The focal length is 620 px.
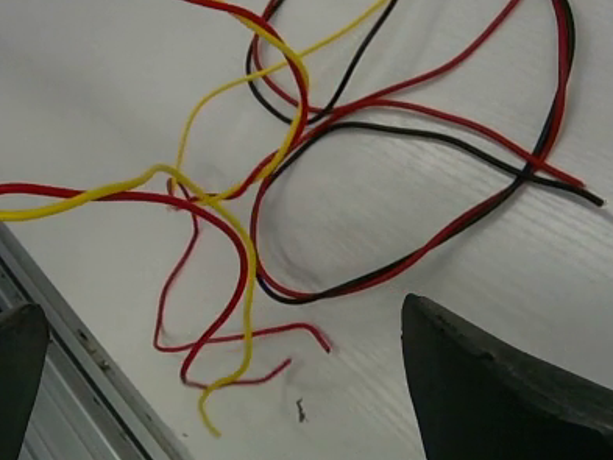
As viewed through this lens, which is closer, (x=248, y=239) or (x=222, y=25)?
(x=248, y=239)

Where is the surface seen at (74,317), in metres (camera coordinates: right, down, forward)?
(-0.168, 0.063, 0.431)

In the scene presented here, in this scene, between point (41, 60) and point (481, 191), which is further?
point (41, 60)

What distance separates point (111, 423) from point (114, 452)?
1.9 cm

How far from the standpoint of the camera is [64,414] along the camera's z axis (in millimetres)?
419

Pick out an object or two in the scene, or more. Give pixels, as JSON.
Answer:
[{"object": "cables", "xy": [396, 134]}]

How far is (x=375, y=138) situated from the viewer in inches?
12.76

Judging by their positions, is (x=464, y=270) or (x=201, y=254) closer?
(x=464, y=270)

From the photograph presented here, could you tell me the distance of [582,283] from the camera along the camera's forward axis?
26.3 cm

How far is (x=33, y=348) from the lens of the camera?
0.433 feet

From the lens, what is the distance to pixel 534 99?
28.5 centimetres

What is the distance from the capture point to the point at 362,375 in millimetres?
307

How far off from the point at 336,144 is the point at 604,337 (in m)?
0.157

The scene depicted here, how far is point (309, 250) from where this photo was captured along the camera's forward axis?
1.097 ft

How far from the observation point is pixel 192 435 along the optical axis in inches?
14.05

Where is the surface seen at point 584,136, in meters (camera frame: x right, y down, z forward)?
(0.116, -0.040, 0.272)

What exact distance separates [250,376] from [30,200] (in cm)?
26.1
